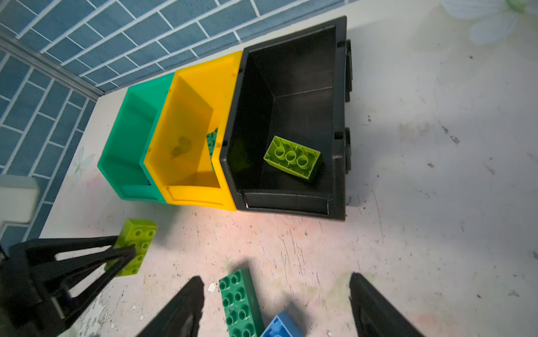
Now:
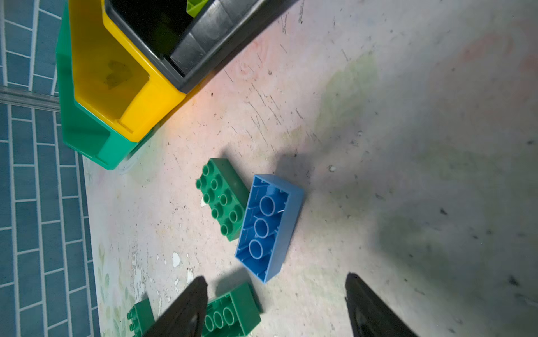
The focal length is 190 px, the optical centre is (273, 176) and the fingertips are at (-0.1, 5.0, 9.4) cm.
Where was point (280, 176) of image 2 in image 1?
[289, 314]
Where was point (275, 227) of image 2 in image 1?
out of view
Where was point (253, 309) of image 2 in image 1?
out of view
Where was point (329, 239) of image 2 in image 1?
out of view
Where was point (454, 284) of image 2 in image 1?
out of view
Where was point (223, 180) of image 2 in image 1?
[245, 295]
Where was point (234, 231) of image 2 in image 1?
out of view
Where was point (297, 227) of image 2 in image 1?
out of view
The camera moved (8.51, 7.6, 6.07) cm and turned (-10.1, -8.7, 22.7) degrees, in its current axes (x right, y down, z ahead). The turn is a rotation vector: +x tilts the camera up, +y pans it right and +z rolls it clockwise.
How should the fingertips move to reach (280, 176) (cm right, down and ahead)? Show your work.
Same point in image 1: (289, 314)
Lens distortion: small
Without the rotation = (289, 314) rotated by (10.1, 8.7, -22.7) degrees = (358, 253)
Parallax in x = 358 - 280 = 78 px
Pixels from centre = 358 - 273 = 85 px
Depth = (focal length * move right - pixels from centre * move ahead) / parallax = (190 * 8.51 - 85 * 6.07) / 78 = (1616.9 - 515.95) / 78 = 1100.95 / 78 = 14.1 cm
Right of the camera = (x - centre x) * depth / focal length = (280 - 273) * 14.1 / 190 = 0.5 cm
Down from the camera = (y - centre y) * depth / focal length = (176 - 176) * 14.1 / 190 = 0.0 cm
From the fingertips = (right, down, depth) - fingertips = (0.5, 0.0, 14.1) - (-0.1, 5.0, 9.4) = (0.6, -5.0, 4.7) cm
If I closed now, would that point be between the fingertips? no
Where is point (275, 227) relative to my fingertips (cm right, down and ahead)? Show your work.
Same point in image 1: out of view, so can't triangulate
Depth ~ 13.1 cm
Right of the camera ~ 0.1 cm
Down from the camera ~ 3.3 cm
From the fingertips = (right, down, depth) - fingertips = (0.1, 3.3, 13.1) - (-0.1, 5.0, 9.4) = (0.2, -1.7, 3.7) cm
If I closed now, would that point be between the fingertips? no
